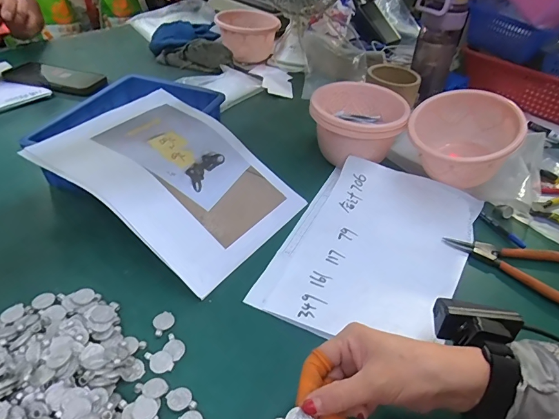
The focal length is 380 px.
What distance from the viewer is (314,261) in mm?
460

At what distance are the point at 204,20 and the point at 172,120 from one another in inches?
26.27

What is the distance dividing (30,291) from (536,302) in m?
0.561

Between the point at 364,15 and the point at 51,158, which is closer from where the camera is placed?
the point at 51,158

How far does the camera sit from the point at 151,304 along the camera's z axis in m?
0.408

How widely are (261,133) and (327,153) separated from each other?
0.520ft

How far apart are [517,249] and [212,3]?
102.9 cm

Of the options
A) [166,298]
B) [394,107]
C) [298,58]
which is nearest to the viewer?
[166,298]

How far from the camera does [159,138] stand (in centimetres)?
51.6

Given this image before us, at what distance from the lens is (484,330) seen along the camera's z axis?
303 millimetres

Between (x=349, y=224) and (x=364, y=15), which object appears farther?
(x=364, y=15)

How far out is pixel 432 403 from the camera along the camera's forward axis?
0.278 metres

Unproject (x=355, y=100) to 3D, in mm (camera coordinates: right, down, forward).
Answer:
(133, -190, 655)

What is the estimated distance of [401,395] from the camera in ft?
0.858

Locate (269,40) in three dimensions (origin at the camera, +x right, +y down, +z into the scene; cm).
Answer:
(-2.1, -40.2, 91.3)

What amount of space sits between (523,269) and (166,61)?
83.0 cm

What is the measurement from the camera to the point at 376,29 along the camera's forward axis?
91.4 centimetres

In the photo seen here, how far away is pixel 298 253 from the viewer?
0.469 metres

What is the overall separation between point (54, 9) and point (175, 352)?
2.675 meters

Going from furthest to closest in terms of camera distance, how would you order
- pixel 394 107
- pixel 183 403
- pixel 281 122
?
1. pixel 281 122
2. pixel 394 107
3. pixel 183 403

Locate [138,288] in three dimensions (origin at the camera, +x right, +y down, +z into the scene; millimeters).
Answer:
(-150, 85, 423)

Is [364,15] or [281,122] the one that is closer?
[281,122]

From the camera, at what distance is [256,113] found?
2.503 ft
